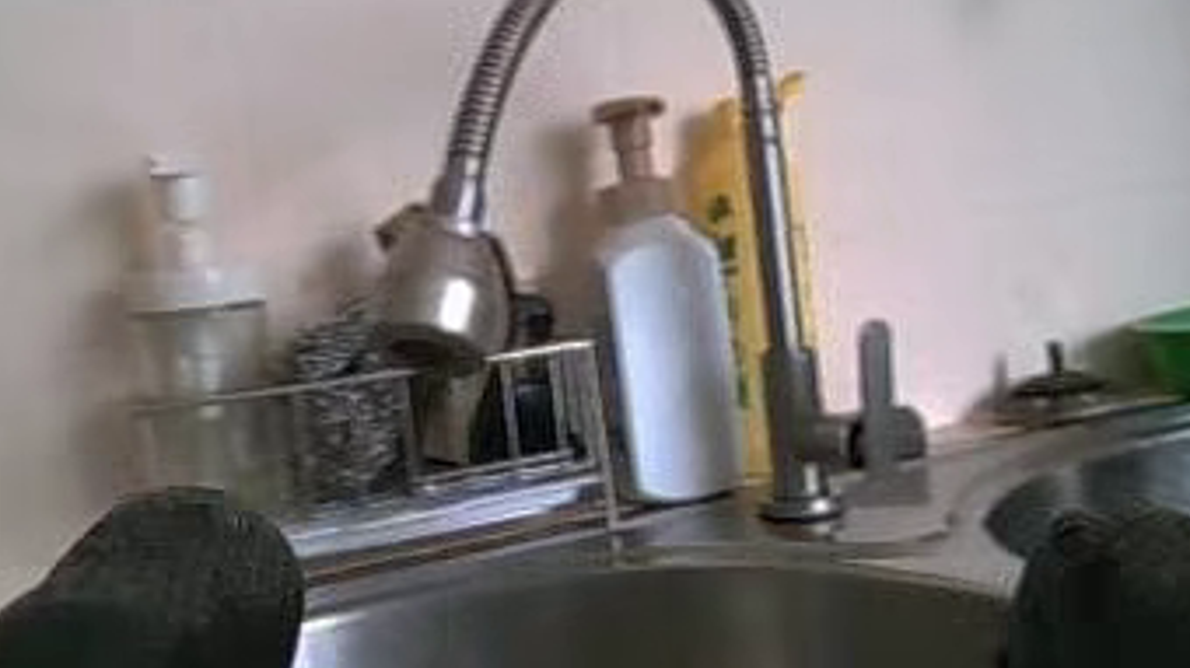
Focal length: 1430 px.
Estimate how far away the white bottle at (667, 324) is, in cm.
65.5
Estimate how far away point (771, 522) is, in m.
0.619
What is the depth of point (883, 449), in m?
0.589
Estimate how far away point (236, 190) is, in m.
0.634
